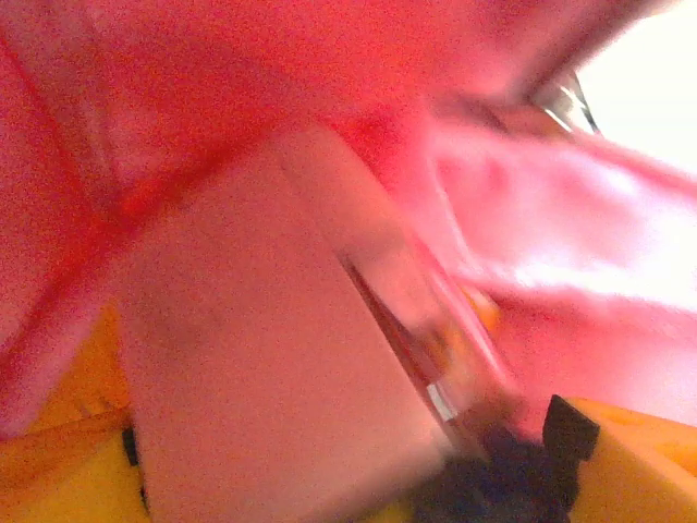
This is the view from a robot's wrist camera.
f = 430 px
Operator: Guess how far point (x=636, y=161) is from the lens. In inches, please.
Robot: 7.9in.
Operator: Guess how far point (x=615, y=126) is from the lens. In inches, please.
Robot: 8.4in.
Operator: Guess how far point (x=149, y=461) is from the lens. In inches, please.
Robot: 2.8in.
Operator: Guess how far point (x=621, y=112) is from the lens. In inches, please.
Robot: 8.5in.
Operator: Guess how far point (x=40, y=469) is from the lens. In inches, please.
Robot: 2.7in.
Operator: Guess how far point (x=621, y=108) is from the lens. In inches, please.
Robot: 8.5in.
